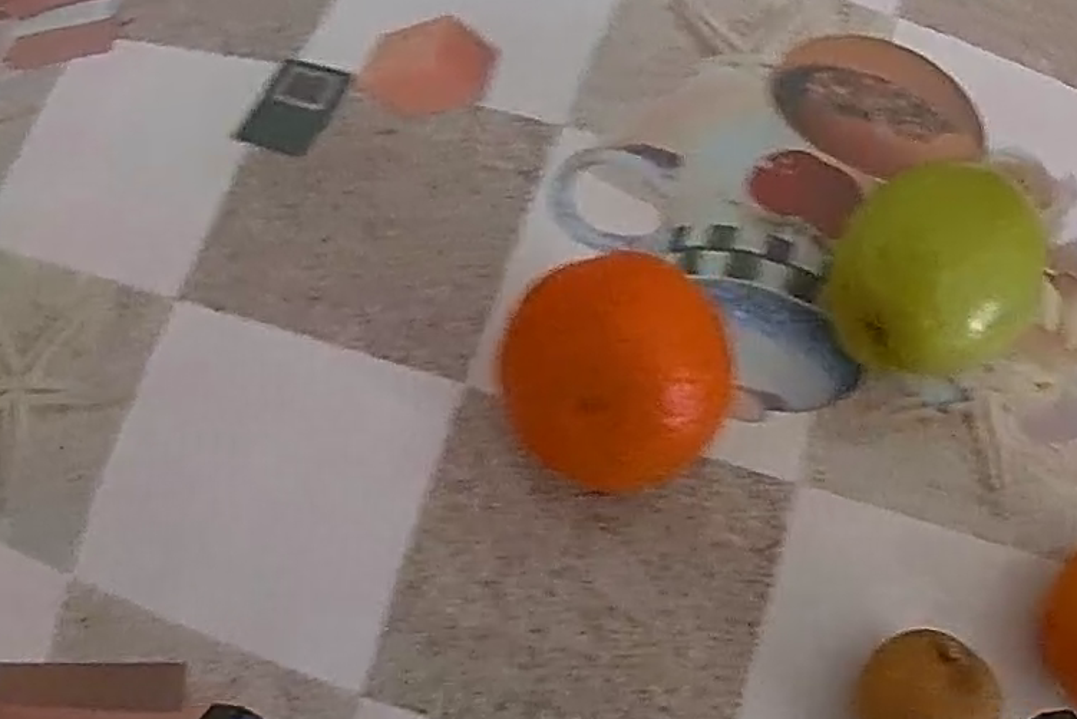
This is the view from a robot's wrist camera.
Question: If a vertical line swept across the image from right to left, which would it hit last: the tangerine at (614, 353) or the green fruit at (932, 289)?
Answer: The tangerine

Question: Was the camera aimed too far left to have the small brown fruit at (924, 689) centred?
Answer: Yes

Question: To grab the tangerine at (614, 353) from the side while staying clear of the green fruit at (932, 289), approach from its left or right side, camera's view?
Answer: Left

